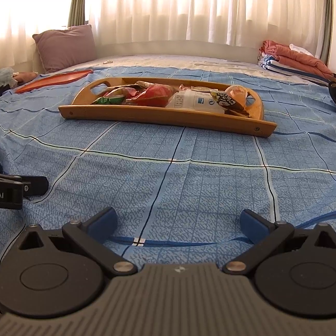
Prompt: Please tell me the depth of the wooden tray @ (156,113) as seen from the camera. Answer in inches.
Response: Close to 11.2 inches.

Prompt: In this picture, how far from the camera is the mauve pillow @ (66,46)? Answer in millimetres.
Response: The camera is 1177 millimetres from the mauve pillow @ (66,46).

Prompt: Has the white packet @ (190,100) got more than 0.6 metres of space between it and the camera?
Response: no

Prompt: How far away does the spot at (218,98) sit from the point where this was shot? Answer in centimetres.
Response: Roughly 28.5 centimetres from the viewpoint.

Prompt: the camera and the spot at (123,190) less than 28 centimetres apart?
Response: yes

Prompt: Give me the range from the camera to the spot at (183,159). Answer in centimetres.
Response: It's about 21.5 centimetres away.

